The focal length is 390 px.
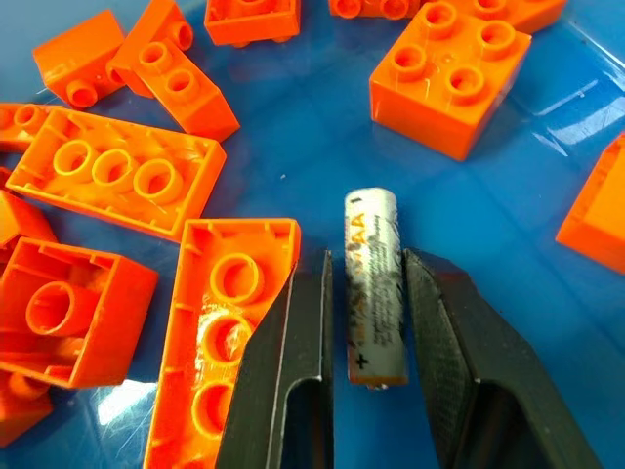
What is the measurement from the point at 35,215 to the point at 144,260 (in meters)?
0.04

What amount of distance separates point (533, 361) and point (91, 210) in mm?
112

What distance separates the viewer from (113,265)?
0.09 meters

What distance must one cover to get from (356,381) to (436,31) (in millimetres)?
93

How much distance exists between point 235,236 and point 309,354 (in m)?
0.05

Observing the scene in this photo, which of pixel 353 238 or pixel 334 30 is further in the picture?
pixel 334 30

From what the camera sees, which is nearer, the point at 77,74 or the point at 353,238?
the point at 353,238

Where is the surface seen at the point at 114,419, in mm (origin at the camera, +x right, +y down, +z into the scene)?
(-51, 49, 101)

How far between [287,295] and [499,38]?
0.297 ft

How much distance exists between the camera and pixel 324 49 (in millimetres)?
134

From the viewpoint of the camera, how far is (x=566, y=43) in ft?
0.40

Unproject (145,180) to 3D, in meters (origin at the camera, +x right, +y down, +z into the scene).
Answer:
(-0.047, -0.016, 0.112)

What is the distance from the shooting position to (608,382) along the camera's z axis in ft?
0.29

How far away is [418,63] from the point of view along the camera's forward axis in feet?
0.33

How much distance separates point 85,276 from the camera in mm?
106

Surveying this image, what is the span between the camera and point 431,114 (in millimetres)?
103

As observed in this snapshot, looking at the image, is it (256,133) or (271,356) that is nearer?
(271,356)

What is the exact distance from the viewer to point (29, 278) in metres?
0.10

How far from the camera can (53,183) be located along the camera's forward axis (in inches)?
4.67

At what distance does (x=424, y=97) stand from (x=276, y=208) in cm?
5.1

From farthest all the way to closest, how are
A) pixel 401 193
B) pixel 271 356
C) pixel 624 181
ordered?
pixel 401 193, pixel 624 181, pixel 271 356

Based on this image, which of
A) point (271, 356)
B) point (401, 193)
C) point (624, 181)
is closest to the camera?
point (271, 356)

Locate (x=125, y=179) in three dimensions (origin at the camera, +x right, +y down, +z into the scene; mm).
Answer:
(-53, -16, 111)
